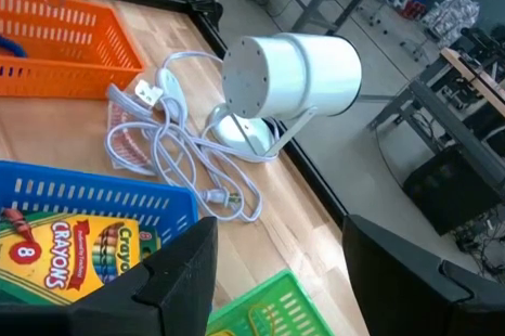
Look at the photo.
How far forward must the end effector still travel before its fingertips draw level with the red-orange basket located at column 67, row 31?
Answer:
34.5 cm
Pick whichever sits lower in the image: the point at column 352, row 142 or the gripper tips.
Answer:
The gripper tips
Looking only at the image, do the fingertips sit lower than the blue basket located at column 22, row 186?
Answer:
Yes
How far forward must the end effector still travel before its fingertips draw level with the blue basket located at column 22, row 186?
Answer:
13.7 cm
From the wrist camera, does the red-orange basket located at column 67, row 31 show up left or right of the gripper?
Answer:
Left
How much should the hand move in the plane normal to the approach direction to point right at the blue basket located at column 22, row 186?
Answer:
17.8 cm left, then 4.0 cm down
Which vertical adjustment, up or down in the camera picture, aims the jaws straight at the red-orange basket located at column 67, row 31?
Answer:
Up
